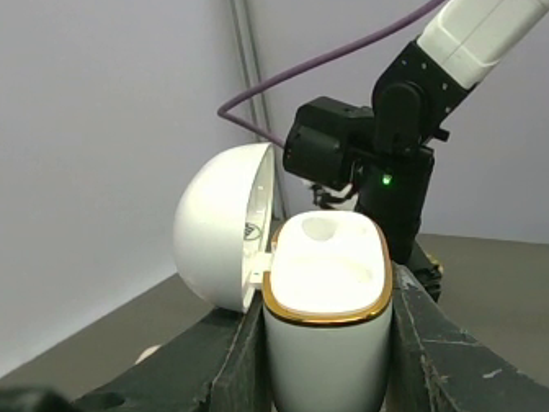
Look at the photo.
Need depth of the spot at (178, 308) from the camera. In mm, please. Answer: Approximately 808 mm.
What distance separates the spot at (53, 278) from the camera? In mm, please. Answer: Approximately 807 mm.
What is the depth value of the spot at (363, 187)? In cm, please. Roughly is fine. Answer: Approximately 53 cm.
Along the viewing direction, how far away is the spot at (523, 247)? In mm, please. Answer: Approximately 784 mm.
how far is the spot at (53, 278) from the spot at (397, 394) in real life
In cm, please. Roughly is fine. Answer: Approximately 76 cm.
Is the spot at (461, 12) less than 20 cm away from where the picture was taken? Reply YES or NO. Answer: NO.
